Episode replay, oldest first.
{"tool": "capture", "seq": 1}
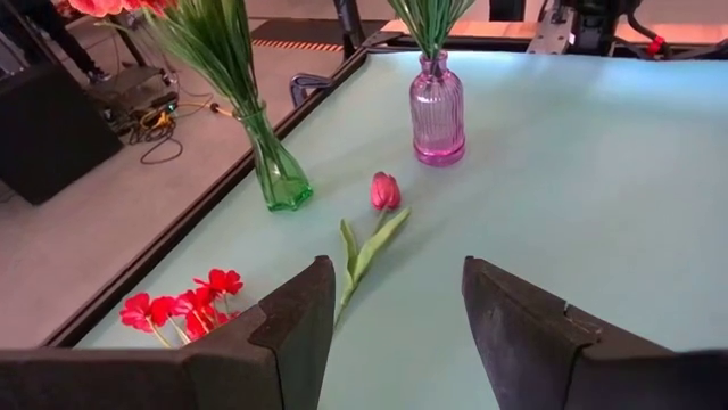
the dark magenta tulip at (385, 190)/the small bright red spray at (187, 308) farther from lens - The dark magenta tulip
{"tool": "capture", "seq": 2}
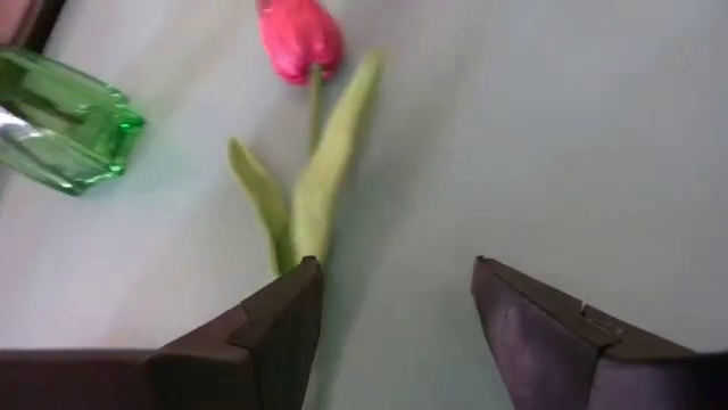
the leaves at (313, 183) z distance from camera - 6 inches
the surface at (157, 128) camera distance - 8 inches
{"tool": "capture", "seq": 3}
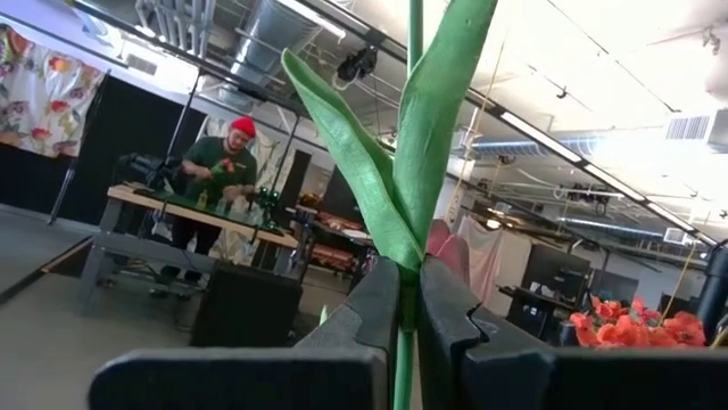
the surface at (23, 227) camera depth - 147 inches
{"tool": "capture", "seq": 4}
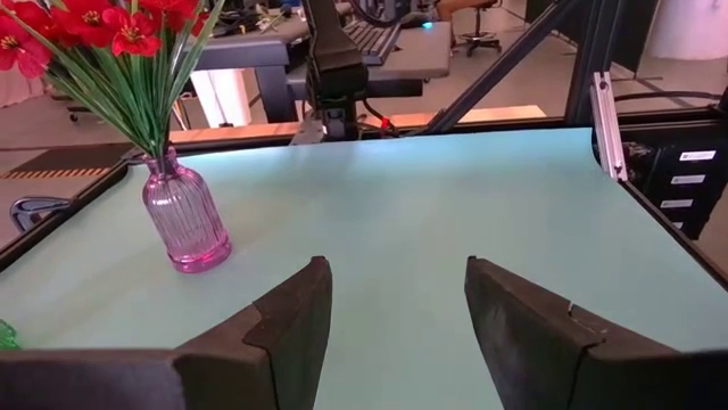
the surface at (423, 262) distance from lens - 15 inches
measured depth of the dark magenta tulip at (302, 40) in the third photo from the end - 6 inches
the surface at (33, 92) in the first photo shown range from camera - 85 inches
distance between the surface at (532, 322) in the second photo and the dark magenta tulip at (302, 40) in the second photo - 5 inches
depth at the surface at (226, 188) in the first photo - 20 inches
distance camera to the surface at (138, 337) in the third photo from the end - 6 inches
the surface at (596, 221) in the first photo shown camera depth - 14 inches
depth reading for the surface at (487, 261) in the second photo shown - 4 inches
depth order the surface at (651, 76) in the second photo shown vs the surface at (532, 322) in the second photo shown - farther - The surface at (651, 76) in the second photo shown
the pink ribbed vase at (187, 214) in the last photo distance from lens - 15 inches
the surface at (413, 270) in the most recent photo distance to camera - 15 inches
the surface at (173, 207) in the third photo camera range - 101 inches
